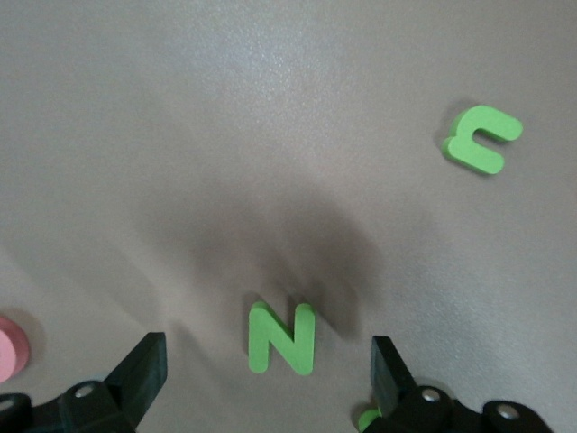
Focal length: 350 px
tool-frame planar end effector move to the green curved letter @ column 466, row 128 - 0.08 meters to the right, 0.10 meters up
